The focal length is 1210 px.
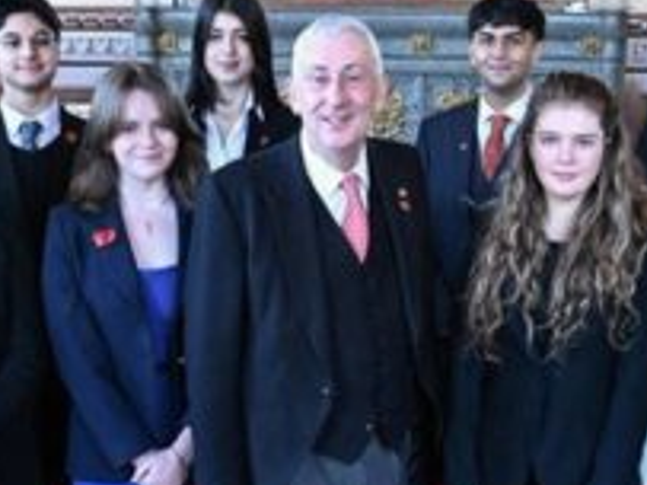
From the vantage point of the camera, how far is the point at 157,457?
89.0 inches

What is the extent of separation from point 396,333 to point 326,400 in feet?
0.57

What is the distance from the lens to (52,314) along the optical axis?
2259 mm

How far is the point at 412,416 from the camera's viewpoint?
2.19m

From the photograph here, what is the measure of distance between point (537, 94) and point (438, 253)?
49 cm

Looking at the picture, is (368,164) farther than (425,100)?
No

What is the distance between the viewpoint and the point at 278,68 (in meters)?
4.91

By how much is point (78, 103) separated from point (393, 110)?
136 cm

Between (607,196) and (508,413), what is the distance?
42 cm

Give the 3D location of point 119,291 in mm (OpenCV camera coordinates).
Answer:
(-367, 91, 2223)

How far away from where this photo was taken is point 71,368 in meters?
2.25

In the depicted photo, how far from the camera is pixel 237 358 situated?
207 centimetres

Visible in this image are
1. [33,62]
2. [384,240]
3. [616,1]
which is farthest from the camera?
[616,1]

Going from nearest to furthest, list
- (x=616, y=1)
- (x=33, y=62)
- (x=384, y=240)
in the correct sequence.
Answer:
(x=384, y=240), (x=33, y=62), (x=616, y=1)

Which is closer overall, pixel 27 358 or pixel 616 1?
pixel 27 358

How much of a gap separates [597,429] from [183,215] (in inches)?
33.7

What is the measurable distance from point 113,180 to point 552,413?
0.91 meters

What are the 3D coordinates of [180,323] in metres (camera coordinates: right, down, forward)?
(-0.26, 0.15, 2.27)

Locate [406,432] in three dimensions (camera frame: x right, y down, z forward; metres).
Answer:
(0.15, 0.35, 2.20)

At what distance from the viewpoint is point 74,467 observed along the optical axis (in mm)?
2348

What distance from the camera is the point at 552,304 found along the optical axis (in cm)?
199

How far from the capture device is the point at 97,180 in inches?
89.2

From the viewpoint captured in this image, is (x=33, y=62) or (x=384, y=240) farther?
(x=33, y=62)
